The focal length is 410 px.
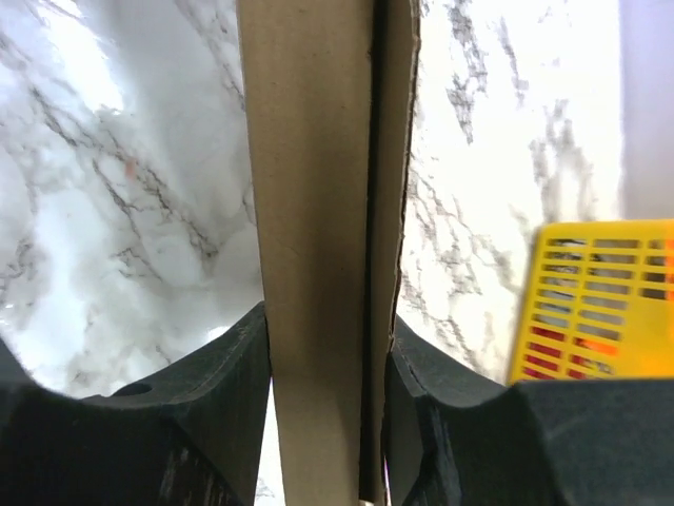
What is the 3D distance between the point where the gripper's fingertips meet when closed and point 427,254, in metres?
0.24

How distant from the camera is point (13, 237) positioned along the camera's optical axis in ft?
0.67

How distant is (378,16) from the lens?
89 mm

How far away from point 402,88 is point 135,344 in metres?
0.23

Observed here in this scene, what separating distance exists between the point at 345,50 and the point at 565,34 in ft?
1.61

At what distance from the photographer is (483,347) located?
452mm

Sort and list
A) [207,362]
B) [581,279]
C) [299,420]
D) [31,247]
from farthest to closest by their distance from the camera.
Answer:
[581,279]
[31,247]
[299,420]
[207,362]

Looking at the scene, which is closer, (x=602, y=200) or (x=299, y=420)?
(x=299, y=420)

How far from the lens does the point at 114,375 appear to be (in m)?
0.24

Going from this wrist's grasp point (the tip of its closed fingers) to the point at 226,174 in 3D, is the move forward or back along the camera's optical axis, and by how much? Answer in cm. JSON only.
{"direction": "forward", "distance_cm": 11.3}

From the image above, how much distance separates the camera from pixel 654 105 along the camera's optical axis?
537mm

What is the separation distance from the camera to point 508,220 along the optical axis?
445 millimetres

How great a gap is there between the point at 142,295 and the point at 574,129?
510mm

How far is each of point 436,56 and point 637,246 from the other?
0.838 ft

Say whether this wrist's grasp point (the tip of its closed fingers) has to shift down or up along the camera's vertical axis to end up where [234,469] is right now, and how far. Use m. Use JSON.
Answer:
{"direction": "down", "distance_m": 0.028}

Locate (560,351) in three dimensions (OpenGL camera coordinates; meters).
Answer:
(0.231, -0.101, -0.429)

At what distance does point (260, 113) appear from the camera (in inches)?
3.86

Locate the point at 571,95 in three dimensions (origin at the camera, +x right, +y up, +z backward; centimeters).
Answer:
(27.4, 18.9, -48.4)

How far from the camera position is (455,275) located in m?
0.41

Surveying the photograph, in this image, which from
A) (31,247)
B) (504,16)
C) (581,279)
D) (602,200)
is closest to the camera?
(31,247)

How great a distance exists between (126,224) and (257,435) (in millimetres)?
168

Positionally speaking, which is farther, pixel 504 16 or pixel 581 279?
pixel 581 279

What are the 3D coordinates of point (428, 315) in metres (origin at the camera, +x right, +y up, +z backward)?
(0.083, -0.057, -0.391)

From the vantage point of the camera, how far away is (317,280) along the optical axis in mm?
115

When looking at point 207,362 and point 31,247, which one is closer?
point 207,362

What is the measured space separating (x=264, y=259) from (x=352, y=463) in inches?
3.07

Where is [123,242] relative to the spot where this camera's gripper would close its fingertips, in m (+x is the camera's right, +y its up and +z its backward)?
(-0.117, 0.027, -0.084)
